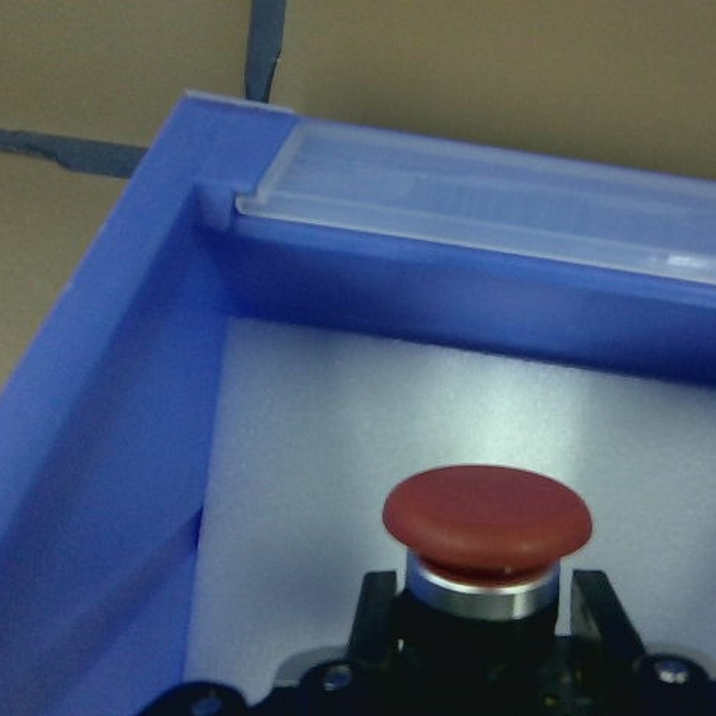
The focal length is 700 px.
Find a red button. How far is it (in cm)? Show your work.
Position in the image: (484, 523)
Opposite edges: (386, 525), (591, 525)
Span in pixels = 591 - 386 = 205 px
Physical span ≈ 3.9 cm
Distance = focal length · physical span / span in pixels = 700 · 3.9 / 205 = 13.3 cm
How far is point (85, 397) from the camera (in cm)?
11.0
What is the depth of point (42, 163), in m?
0.210
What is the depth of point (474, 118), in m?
0.214
